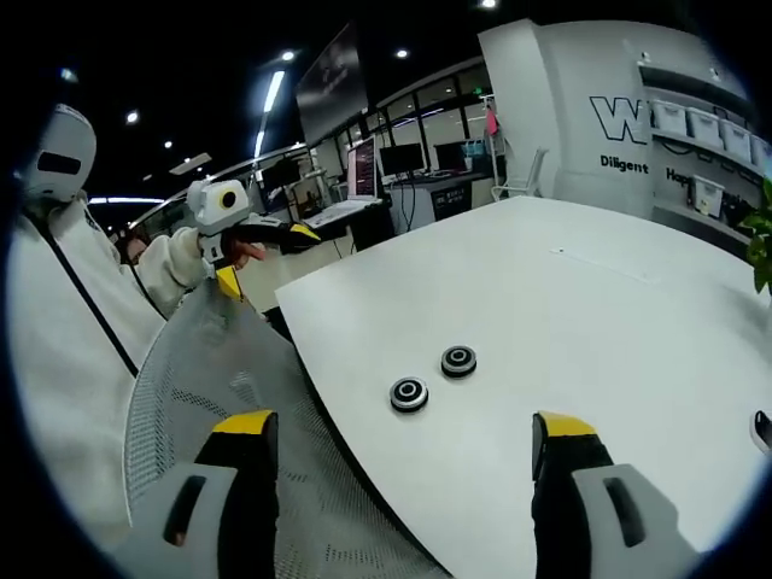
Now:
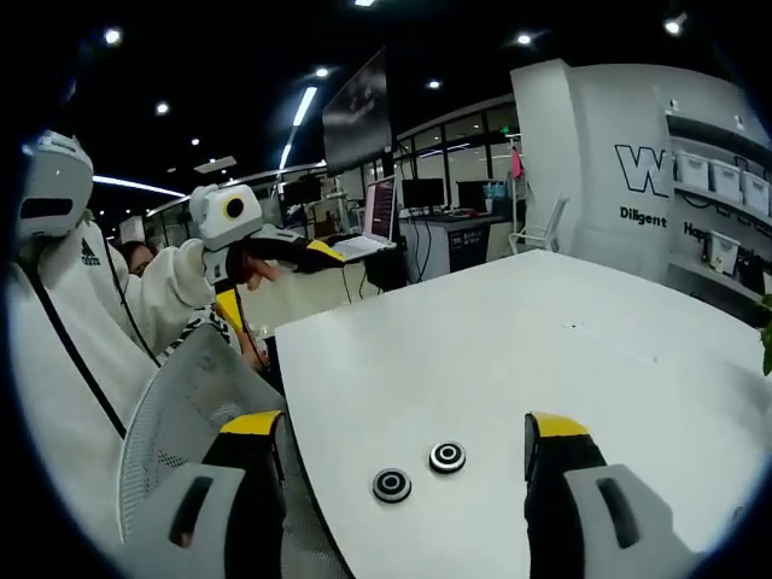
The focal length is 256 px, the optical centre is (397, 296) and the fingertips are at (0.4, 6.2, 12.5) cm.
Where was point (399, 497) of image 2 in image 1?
[416, 404]
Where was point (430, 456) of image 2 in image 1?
[441, 362]
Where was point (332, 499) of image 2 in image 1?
[349, 424]
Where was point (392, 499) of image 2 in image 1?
[410, 408]
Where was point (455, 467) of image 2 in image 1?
[467, 369]
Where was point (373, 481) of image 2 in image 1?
[389, 392]
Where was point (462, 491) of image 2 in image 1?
[476, 395]
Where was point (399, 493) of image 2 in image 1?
[417, 400]
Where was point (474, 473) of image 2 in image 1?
[486, 375]
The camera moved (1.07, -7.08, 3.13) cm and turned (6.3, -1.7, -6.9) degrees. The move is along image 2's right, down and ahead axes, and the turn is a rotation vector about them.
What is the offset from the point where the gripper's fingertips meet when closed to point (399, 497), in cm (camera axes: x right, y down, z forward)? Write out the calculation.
In image 1: (416, 404)
Lens distortion: too large to triangulate
Depth ≈ 21.0 cm
Right of the camera ≈ 0.2 cm
Down from the camera ≈ 21.4 cm
Offset = (right, down, depth) - fingertips = (0.2, 21.4, 21.0) - (0.4, 6.2, 12.5) = (-0.2, 15.2, 8.5) cm
Between the fingers? no
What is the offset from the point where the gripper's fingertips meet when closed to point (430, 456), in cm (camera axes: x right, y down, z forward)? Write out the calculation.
In image 1: (441, 362)
Lens distortion: too large to triangulate
Depth ≈ 26.1 cm
Right of the camera ≈ 3.9 cm
Down from the camera ≈ 19.2 cm
Offset = (right, down, depth) - fingertips = (3.9, 19.2, 26.1) - (0.4, 6.2, 12.5) = (3.5, 13.0, 13.6) cm
Between the fingers? no
